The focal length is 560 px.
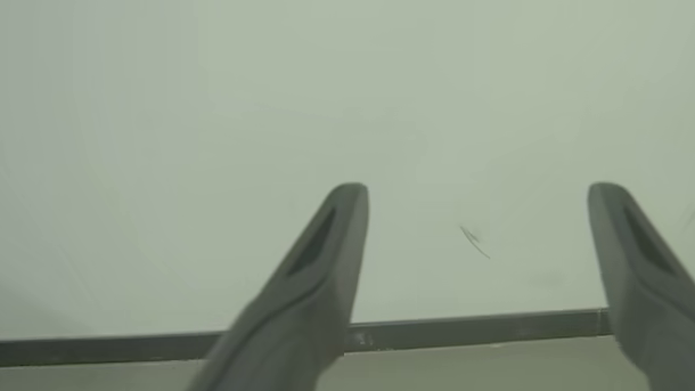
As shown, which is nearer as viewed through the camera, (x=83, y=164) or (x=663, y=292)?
(x=663, y=292)

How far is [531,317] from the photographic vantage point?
27.84 inches

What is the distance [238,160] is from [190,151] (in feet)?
0.164

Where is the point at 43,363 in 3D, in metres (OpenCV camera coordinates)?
(-0.364, 0.202, 0.808)

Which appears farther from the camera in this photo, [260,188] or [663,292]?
[260,188]

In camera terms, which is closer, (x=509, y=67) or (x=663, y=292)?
(x=663, y=292)

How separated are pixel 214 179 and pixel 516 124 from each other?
1.088 feet

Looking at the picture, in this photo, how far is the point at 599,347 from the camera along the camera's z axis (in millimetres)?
662

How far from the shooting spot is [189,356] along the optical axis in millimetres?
770

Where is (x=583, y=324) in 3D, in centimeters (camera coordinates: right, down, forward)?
(29.7, 16.8, 68.6)

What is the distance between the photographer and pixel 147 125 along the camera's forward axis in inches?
24.71

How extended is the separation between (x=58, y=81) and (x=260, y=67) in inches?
8.04

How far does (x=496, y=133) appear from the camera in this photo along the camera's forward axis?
0.554 meters

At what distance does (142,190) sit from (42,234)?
0.154m

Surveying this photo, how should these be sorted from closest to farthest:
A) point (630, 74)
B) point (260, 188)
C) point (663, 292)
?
point (663, 292), point (630, 74), point (260, 188)

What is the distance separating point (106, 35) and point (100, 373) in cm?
42.0

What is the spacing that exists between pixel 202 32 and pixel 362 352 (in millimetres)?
417

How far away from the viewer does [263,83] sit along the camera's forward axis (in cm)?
57.0

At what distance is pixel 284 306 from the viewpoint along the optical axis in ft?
0.280

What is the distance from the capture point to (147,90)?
601 mm

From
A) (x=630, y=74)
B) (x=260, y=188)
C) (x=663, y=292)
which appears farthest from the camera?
(x=260, y=188)

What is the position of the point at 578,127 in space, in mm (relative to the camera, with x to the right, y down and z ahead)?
(231, -66, 530)

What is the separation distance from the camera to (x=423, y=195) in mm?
620
